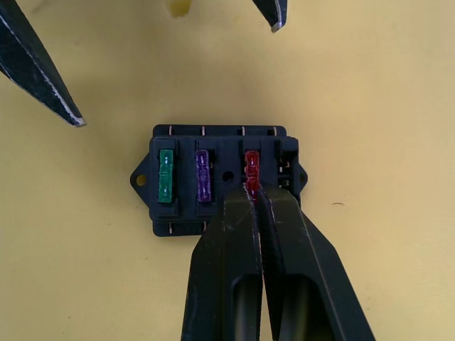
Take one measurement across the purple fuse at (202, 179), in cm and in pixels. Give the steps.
True size ≈ 2.1 cm
Edge pixels: (201, 150), (204, 201)
Size in the image = √((204 - 201)² + (201 - 150)²) = 51 px
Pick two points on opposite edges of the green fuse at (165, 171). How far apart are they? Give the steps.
True size ≈ 2.1 cm
Edge pixels: (164, 202), (166, 150)
Size in the image = √((166 - 164)² + (202 - 150)²) = 52 px
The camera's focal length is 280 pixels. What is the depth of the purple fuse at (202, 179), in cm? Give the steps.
Distance from the camera = focal length · true size / size in the image = 280 · 2.1 / 51 = 11.5 cm
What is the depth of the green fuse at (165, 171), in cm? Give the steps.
Distance from the camera = focal length · true size / size in the image = 280 · 2.1 / 52 = 11.3 cm
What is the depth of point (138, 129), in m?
0.133
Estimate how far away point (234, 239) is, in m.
0.064
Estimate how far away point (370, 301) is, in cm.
14.2
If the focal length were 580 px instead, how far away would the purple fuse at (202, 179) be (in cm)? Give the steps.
Distance from the camera = focal length · true size / size in the image = 580 · 2.1 / 51 = 23.9 cm
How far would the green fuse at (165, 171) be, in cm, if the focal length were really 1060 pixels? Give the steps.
Distance from the camera = focal length · true size / size in the image = 1060 · 2.1 / 52 = 42.8 cm
